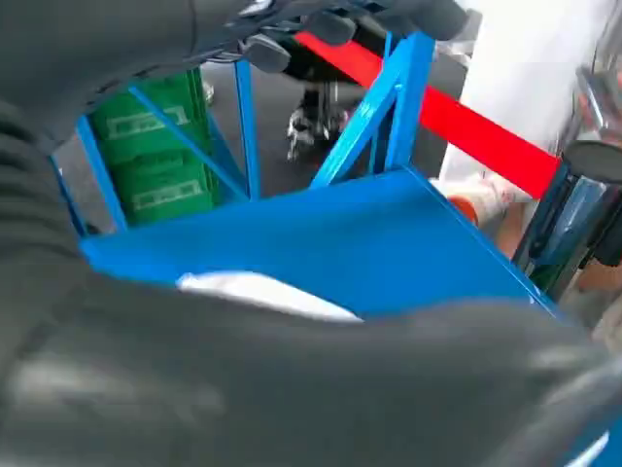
**Which sits in front relative to the camera, the surface at (608, 206) or the shelf located at (362, 234)?**
The surface at (608, 206).

**Between the surface at (608, 206) and the shelf located at (362, 234), what's the distance? No need to be exact.**
19 centimetres.

**depth of the surface at (300, 254)
No need to be exact.**
37 centimetres.

**Say whether the surface at (415, 71) is located less than 20 centimetres from the camera that shot this. (Y/N)**
N.

**What's the range from the camera to the surface at (593, 243)? No need to be exact.**
34 centimetres.

**What's the straight distance from the surface at (300, 254) over to the surface at (228, 244)? No need to be exact.**
7 centimetres.

**At what distance from the camera does the surface at (228, 244) appear? No need to be exact.**
38 centimetres.

**Distance of the surface at (443, 278) from the lens? No need to be exact.**
35 centimetres.

